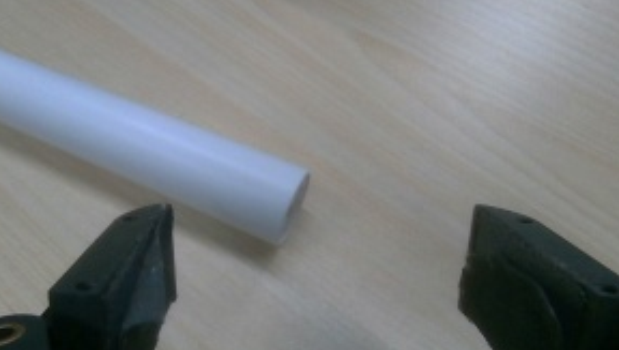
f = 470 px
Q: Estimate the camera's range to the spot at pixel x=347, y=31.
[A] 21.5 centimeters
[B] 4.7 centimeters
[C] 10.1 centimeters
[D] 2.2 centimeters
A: A
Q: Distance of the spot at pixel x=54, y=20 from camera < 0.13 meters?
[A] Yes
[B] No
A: B
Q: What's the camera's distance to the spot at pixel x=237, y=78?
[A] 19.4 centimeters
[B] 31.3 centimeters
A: A
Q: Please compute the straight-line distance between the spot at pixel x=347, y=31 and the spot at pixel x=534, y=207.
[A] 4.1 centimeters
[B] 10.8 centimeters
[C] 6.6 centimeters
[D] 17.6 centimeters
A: B
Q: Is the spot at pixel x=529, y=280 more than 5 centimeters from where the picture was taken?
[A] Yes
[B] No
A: A
